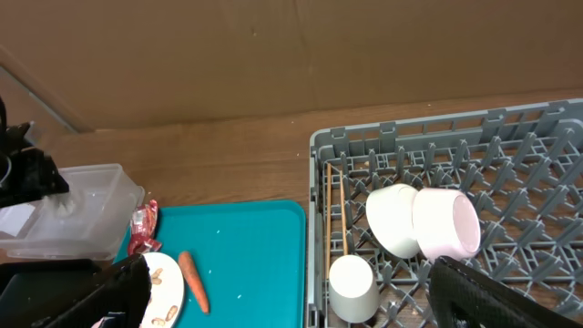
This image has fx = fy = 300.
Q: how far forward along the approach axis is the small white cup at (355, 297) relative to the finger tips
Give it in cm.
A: 20
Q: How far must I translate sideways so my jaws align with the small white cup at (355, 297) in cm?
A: right by 8
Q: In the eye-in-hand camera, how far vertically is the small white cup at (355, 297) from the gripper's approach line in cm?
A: down by 24
